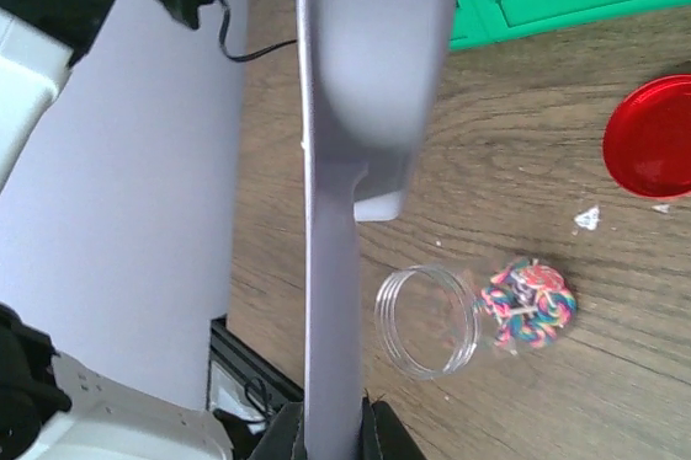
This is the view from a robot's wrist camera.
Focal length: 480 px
- is the claw on the left of the small white scrap seen at [589, 219]?
= Yep.
- What 3D move in camera directions (left/right, up/down, forward/back) takes the small white scrap seen at [589, 219] to the position of the green plastic bin seen at [500, 3]? Answer in mm. Use signs: + is right and up and forward.
= (-58, 133, -8)
